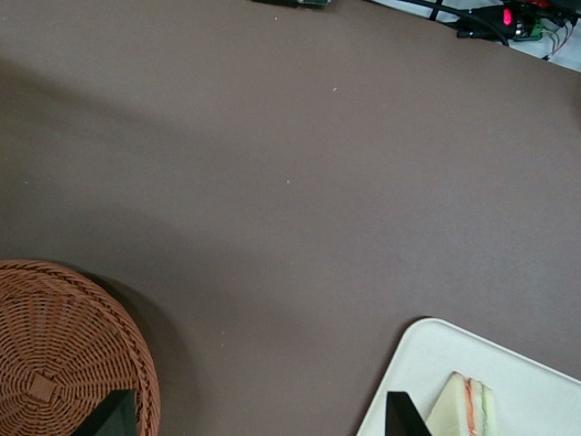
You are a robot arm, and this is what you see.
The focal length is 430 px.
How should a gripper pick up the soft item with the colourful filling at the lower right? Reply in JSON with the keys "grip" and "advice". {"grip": "gentle", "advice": "Close the fingers slowly and squeeze lightly so the bread isn't crushed and the filling stays in."}
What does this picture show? A view down onto a plain grey-brown surface with a round woven basket at the lower left, a white tray holding a sandwich at the lower right, and some electronics and cables at the top right.
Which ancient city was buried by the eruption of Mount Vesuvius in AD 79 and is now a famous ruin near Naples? The city was Pompeii.
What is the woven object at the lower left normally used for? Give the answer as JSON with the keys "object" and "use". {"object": "woven basket", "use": "holding or serving things such as bread or fruit"}
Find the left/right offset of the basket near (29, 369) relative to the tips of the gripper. 284 mm to the left
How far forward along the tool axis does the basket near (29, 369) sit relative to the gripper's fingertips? 296 mm
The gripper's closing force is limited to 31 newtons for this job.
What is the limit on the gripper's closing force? 31 newtons
